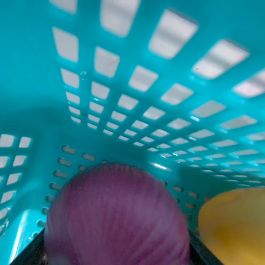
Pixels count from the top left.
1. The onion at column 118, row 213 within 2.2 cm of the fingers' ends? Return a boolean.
False
